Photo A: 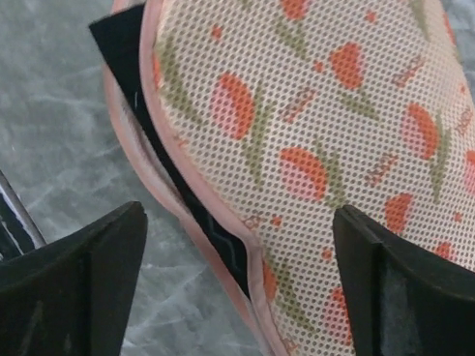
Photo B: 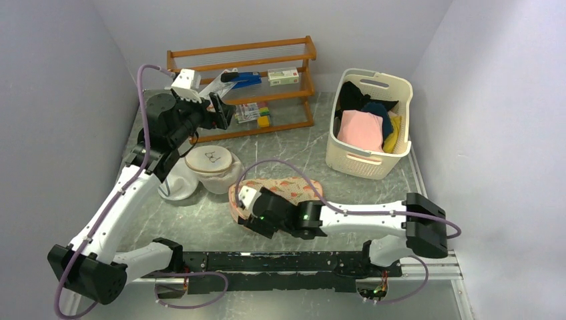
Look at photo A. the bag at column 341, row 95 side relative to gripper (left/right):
right
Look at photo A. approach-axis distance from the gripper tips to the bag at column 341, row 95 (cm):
7.8
